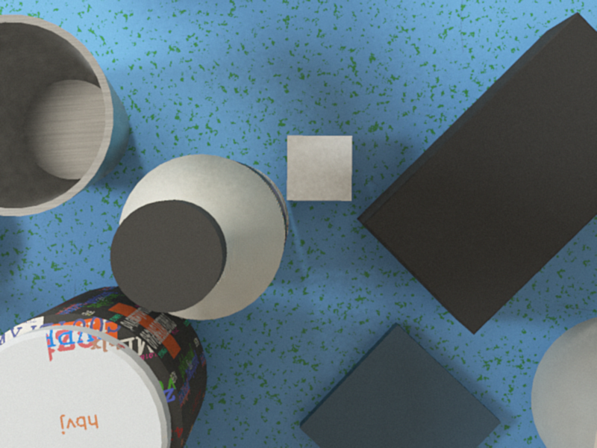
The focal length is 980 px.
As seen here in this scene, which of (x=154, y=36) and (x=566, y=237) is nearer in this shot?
(x=566, y=237)

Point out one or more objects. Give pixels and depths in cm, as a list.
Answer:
- box (501,181): 43.6 cm
- bottle (201,240): 26.2 cm

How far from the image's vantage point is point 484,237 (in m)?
0.437

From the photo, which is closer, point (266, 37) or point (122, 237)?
point (122, 237)

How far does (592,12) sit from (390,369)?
20.3 cm

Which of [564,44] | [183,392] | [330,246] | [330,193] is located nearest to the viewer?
[183,392]

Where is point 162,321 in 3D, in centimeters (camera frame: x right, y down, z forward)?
(-6.1, 4.4, 44.1)

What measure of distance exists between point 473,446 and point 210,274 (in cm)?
26.9

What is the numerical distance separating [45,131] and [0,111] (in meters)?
0.032

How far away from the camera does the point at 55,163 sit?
1.601 feet

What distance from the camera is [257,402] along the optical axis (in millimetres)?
497

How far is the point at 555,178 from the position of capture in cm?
43.6

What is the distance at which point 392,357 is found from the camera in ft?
1.594

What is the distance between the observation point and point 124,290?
263mm

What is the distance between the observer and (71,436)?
14.48 inches

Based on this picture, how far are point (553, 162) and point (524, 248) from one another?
0.040 metres

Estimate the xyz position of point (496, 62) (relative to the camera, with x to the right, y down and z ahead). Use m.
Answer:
(0.099, -0.080, 0.490)

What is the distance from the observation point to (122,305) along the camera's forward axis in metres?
0.428
